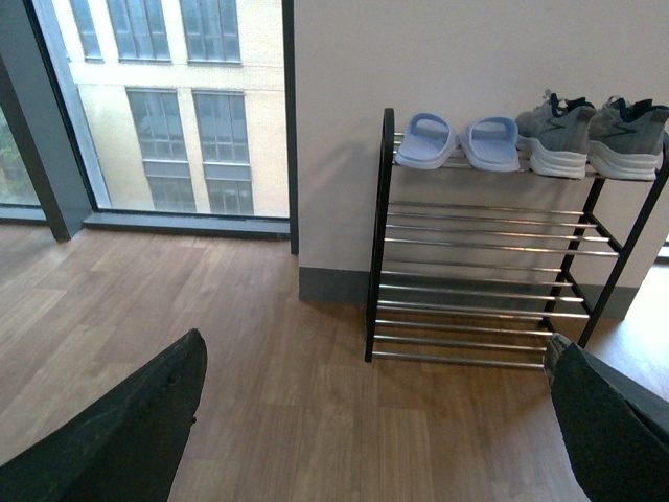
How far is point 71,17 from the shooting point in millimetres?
1366

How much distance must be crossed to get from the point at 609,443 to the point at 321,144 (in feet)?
3.152

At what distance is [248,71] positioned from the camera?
1.406m

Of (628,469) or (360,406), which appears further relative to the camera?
(360,406)

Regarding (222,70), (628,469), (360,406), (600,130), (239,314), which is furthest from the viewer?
(222,70)

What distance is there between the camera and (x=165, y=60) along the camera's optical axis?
141.2 centimetres

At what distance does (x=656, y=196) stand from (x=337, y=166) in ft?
2.140

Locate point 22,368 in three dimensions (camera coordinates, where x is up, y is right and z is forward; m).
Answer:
(-0.259, -0.719, 0.953)

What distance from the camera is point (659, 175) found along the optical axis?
752 mm

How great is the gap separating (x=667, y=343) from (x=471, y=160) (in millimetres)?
768

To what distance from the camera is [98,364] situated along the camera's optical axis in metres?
0.965

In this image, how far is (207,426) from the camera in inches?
32.73

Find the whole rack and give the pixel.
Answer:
(491,251)

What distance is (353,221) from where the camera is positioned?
1.084 meters

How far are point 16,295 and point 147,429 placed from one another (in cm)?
139.7

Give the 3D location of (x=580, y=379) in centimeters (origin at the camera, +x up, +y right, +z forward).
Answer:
(-2.5, 5.0, 8.4)

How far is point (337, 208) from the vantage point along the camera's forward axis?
3.516 ft

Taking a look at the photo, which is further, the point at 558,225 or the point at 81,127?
the point at 81,127
